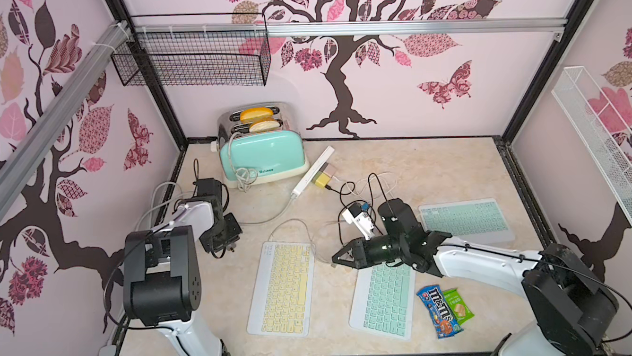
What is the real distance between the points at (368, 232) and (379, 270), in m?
0.192
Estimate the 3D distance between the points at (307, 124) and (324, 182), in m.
0.255
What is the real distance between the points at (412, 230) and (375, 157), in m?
0.523
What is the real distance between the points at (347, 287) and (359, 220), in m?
0.218
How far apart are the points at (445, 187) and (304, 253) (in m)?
0.503
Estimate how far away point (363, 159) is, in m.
1.176
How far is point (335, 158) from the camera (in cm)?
117.2
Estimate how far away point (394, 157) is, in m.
1.189
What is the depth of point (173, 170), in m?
1.216
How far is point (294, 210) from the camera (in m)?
1.047
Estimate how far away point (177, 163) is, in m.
1.242
